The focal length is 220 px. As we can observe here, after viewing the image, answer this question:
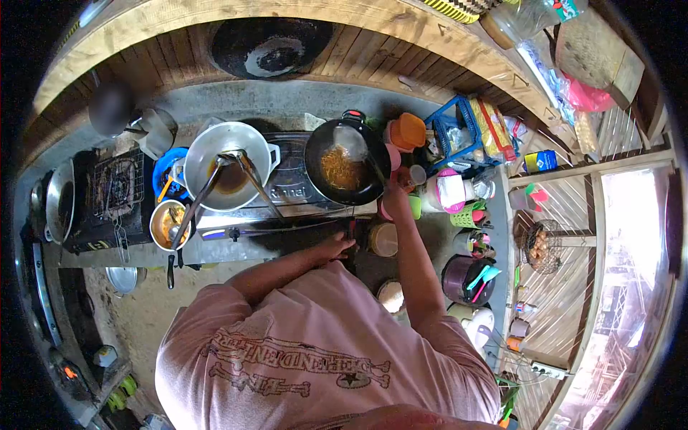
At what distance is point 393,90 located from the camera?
0.74 metres

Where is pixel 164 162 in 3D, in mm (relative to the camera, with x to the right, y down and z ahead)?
(-775, -259, 667)

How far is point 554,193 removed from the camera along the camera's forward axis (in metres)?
0.74

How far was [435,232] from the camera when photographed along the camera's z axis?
1145mm

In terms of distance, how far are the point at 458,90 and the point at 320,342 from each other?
3.169 ft

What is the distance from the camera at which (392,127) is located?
911 mm

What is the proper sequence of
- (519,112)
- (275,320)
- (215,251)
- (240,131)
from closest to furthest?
(275,320) → (240,131) → (215,251) → (519,112)

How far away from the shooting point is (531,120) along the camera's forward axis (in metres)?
0.71

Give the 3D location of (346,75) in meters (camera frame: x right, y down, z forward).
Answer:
(-0.002, -0.517, 0.643)

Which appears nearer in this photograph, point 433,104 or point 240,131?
point 240,131

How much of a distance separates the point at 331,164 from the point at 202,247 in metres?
0.62

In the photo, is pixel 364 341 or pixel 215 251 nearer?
pixel 364 341

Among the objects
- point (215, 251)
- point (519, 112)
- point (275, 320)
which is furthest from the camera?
point (519, 112)

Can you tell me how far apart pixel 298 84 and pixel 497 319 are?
5.103ft

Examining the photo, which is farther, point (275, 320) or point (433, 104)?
point (433, 104)

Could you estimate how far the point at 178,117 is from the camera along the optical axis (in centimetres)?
63.0

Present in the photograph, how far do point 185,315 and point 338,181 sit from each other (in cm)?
67.6

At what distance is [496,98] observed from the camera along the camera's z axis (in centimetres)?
62.6

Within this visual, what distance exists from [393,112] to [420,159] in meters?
0.31

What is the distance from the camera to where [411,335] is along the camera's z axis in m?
0.30

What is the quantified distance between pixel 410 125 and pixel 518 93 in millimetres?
627

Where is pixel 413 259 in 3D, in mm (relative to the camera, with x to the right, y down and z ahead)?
(161, 88, 516)

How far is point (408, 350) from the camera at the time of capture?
26.1 cm
